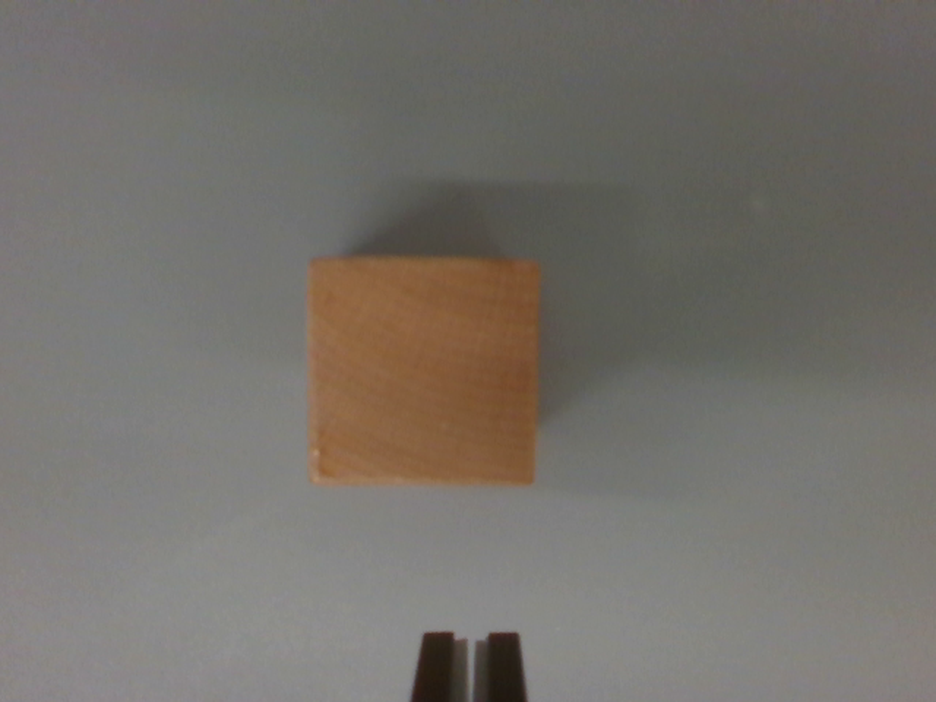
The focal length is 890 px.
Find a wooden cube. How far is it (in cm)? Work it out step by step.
Location: (424, 344)
Opposite edges: (309, 370), (536, 370)
Span in pixels = 536 - 309 = 227 px
Actual span ≈ 4.3 cm
Depth = focal length * actual span / span in pixels = 890 * 4.3 / 227 = 16.9 cm
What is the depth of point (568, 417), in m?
0.21
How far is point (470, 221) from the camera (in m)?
0.21
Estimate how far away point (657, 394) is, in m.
0.21
